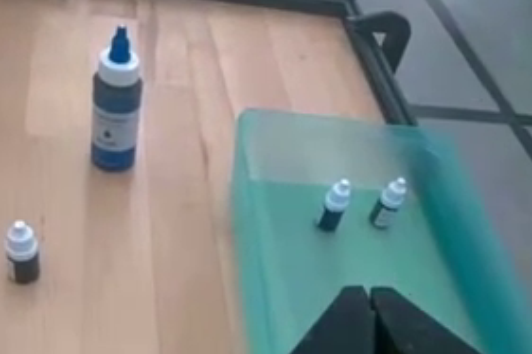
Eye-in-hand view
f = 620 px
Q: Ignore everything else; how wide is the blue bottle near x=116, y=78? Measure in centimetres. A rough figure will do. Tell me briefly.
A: Around 3 cm, I'd say.
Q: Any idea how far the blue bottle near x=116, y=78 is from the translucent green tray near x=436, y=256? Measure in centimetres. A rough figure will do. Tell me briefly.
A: I get 29 cm.
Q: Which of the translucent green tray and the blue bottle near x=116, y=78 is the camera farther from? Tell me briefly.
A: I'd go with the translucent green tray.
